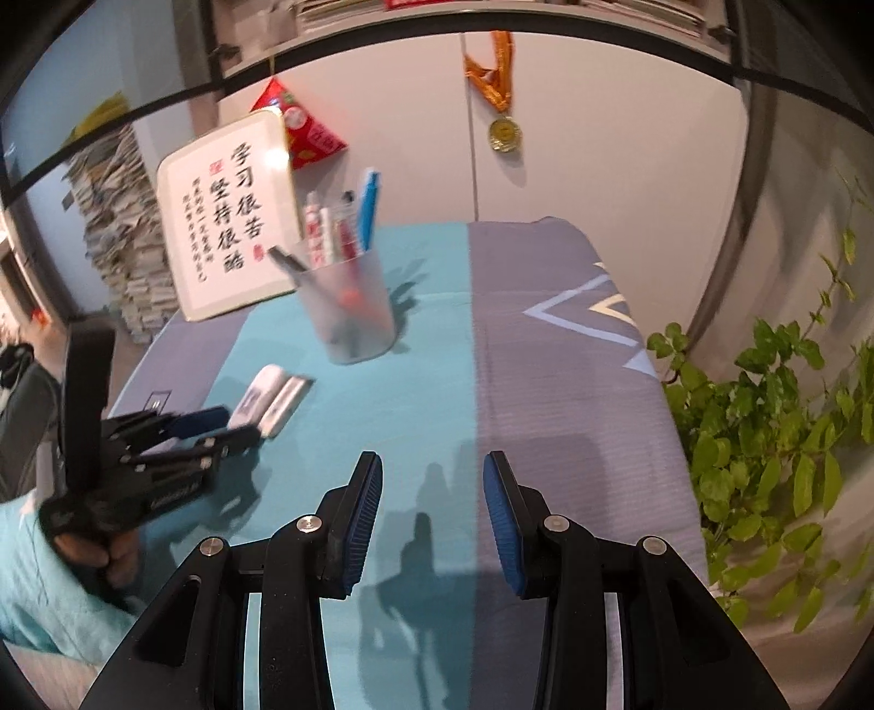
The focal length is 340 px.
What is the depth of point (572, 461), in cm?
20.0
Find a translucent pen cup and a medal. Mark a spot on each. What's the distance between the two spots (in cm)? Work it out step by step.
Translucent pen cup: at (344, 296), depth ≈ 23.0 cm
Medal: at (492, 87), depth ≈ 38.9 cm
Gap in the image plane ≈ 43.3 cm
Depth gap = 38.9 − 23.0 = 15.9 cm
Total distance = √(gap in the image plane² + depth gap²) = √(43.3² + 15.9²) = 46.1 cm
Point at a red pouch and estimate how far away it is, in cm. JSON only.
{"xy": [314, 141], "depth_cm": 45.9}
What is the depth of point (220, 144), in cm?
27.6
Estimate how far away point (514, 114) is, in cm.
42.7
